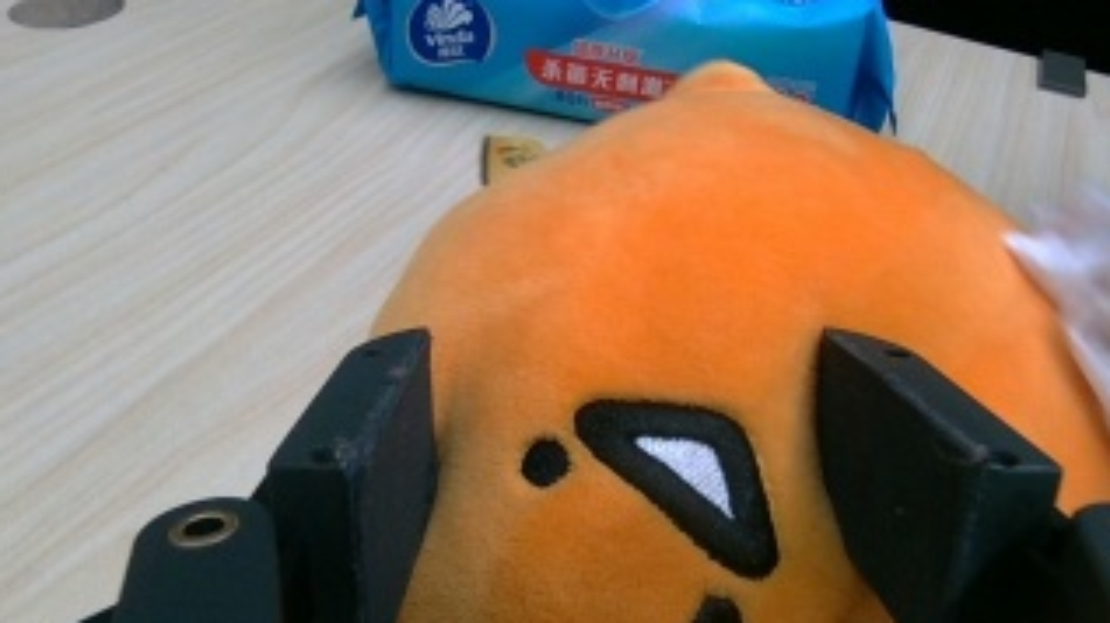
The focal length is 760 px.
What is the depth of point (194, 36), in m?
0.347
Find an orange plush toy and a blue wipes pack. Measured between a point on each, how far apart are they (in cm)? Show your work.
Orange plush toy: pixel (646, 617), depth ≈ 8.1 cm
Blue wipes pack: pixel (544, 12), depth ≈ 27.8 cm
Difference in the image plane ≈ 15.0 cm
Depth difference = 27.8 - 8.1 = 19.7 cm
Distance = √(difference in the image plane² + depth difference²) = √(15.0² + 19.7²) = 24.8 cm
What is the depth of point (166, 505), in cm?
17.4
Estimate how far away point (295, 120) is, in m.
0.299
